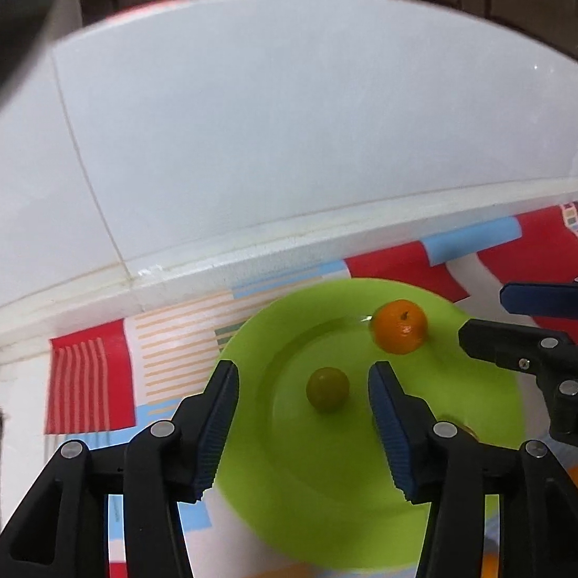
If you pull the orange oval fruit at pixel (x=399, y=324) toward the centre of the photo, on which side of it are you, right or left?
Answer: left
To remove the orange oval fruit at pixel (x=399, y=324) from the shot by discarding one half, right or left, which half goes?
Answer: right
